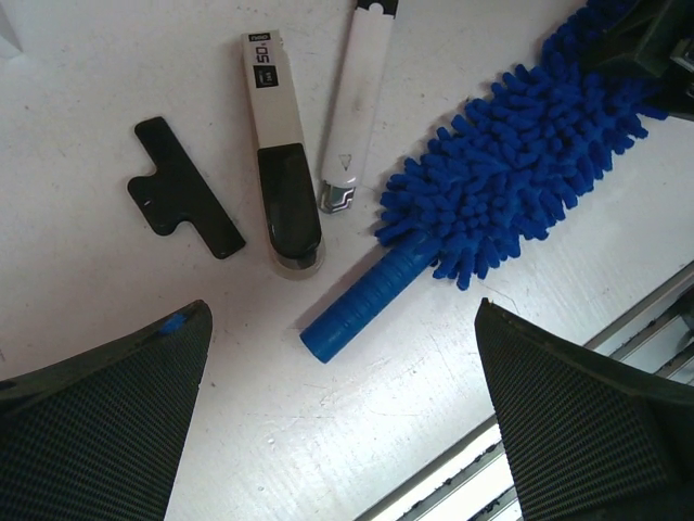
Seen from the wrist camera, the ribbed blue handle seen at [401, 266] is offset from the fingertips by four centimetres to the right.
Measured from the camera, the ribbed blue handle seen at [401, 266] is twenty-six centimetres away.
